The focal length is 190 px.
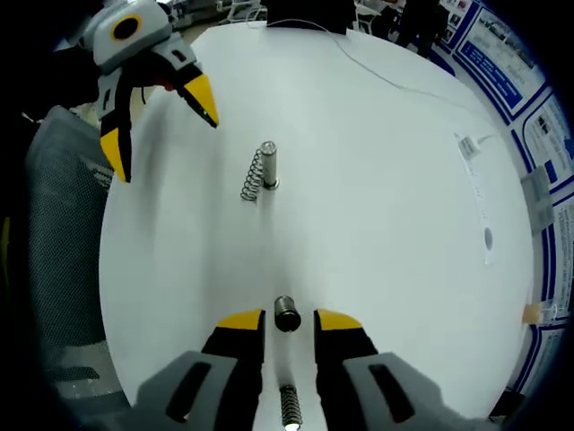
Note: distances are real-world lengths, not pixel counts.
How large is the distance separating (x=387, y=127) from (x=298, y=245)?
206 millimetres

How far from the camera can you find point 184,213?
0.164 m

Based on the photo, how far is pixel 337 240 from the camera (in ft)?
0.554

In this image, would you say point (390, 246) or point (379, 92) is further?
point (379, 92)

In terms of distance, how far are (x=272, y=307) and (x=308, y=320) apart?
3.3 centimetres

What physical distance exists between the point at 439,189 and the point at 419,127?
11.0 cm

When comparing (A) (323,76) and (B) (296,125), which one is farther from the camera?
(A) (323,76)

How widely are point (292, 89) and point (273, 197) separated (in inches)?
6.67

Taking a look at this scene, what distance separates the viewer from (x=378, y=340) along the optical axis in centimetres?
14.6

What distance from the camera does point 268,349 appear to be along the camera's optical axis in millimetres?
139

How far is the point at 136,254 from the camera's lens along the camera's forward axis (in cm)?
14.8

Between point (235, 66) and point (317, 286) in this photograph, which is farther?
point (235, 66)

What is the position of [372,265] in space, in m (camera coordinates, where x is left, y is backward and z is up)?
(-0.078, -0.165, -0.041)

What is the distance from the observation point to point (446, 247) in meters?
0.177

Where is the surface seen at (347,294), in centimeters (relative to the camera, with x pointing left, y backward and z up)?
(-5.1, -15.7, -6.5)

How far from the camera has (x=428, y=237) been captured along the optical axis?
17.7cm

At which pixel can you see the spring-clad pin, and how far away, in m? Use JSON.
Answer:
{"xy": [285, 316], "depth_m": 0.096}

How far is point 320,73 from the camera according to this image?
23.6cm
